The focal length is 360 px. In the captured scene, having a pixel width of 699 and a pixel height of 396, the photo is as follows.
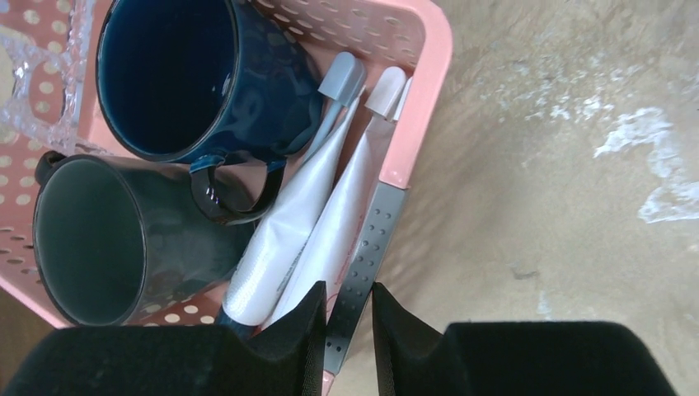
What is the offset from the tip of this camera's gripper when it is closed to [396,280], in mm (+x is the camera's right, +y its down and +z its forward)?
(27, 11, 70)

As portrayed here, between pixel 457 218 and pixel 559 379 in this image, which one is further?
pixel 457 218

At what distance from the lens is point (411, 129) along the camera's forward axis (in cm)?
12.9

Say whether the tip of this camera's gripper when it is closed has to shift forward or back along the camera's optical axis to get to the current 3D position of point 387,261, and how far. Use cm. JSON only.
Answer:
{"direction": "forward", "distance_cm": 7.1}

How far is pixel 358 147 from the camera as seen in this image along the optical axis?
0.186 m

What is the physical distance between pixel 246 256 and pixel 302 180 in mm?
58

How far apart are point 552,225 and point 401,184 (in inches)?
4.08

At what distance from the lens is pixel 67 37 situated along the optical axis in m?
0.264

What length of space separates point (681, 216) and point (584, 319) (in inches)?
2.68

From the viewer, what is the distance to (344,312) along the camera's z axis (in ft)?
0.429

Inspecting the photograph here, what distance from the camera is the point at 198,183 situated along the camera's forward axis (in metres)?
0.166

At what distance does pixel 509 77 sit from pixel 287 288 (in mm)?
168

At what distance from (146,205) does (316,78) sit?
0.110m

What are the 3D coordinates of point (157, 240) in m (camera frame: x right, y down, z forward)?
(-0.090, 0.017, 0.163)

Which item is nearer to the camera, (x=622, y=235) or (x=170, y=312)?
(x=622, y=235)

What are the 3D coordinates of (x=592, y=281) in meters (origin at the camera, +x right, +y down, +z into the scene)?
(0.121, 0.041, 0.181)

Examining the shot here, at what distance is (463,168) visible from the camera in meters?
0.201

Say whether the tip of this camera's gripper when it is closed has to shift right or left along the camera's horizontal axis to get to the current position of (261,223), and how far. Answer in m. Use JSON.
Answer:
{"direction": "left", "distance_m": 0.051}

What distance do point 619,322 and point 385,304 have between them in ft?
0.466

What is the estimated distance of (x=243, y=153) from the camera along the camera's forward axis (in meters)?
0.180

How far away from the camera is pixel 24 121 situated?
26.2 centimetres

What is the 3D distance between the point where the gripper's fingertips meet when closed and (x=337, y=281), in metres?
0.048

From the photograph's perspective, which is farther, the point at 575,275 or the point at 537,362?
the point at 575,275

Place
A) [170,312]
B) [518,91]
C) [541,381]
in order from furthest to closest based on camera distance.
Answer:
1. [170,312]
2. [518,91]
3. [541,381]

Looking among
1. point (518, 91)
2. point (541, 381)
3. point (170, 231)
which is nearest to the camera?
point (541, 381)

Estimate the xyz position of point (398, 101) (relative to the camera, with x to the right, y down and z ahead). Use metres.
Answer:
(0.023, -0.054, 0.189)

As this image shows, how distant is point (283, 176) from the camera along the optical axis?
202 millimetres
